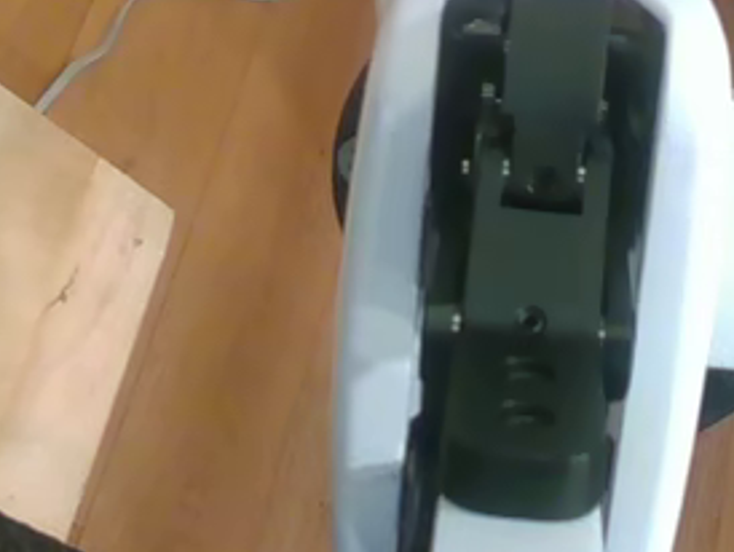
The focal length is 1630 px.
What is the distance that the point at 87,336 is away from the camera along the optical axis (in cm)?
71.7

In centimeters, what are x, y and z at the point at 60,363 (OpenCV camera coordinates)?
(-12.8, 3.7, 70.3)

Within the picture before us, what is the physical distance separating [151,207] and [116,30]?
116.7 centimetres

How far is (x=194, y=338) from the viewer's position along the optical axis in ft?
6.088

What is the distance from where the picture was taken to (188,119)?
193.5 centimetres

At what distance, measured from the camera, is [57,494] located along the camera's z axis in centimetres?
68.3

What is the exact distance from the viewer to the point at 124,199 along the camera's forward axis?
2.474 ft

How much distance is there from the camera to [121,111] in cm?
186.8

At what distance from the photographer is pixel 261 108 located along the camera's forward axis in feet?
6.651

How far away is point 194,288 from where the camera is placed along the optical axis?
187.4cm

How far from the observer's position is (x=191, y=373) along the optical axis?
183.9 centimetres

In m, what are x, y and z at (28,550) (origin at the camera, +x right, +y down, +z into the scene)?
(-0.111, 0.091, 0.551)

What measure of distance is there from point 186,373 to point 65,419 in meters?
1.139

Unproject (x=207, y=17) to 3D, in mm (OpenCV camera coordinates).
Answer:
(-187, -306, 2002)
